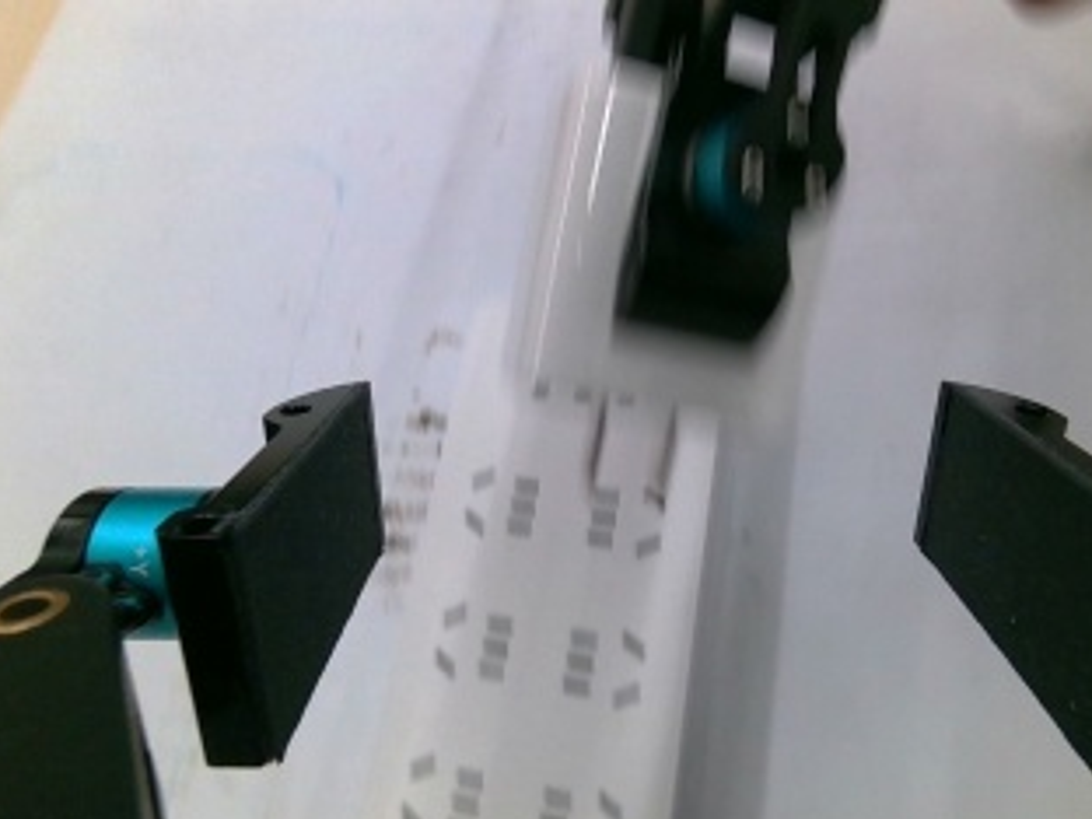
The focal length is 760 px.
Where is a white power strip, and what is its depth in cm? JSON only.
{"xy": [530, 743], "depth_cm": 21.0}
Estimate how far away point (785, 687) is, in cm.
23.2
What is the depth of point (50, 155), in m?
0.377
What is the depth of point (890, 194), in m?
0.289
